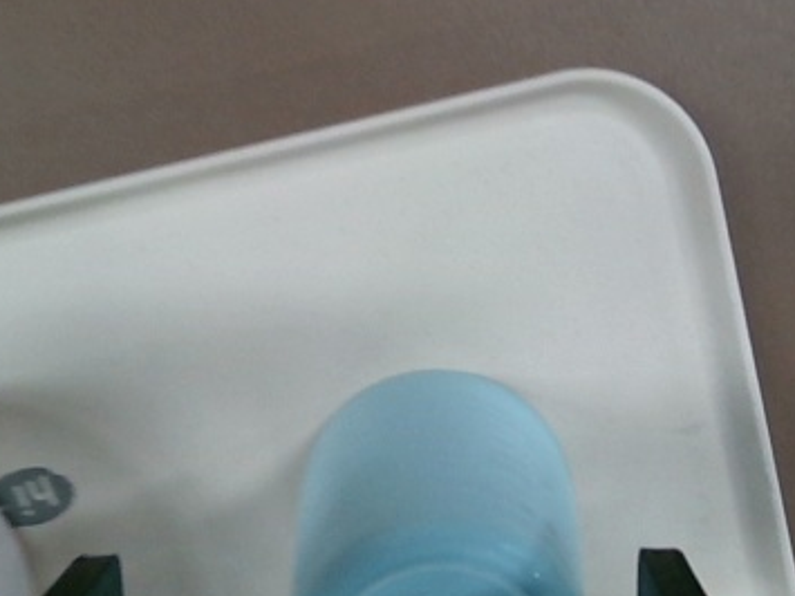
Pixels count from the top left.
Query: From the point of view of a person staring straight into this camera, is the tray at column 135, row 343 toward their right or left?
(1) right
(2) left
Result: 1
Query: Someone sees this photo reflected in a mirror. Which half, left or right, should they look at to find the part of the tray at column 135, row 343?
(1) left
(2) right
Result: 2
